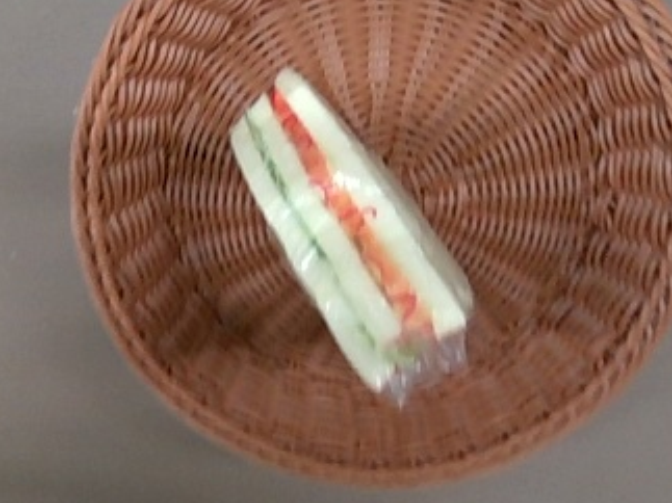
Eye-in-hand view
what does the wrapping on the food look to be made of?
clear plastic film

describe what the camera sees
A plastic-wrapped sandwich with red and green fillings lies in a round brown woven basket on a grey surface.

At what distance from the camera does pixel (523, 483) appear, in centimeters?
~48.3 cm

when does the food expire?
Can't tell the expiry date from this photo.

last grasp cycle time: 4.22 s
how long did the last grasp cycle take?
4.22 s

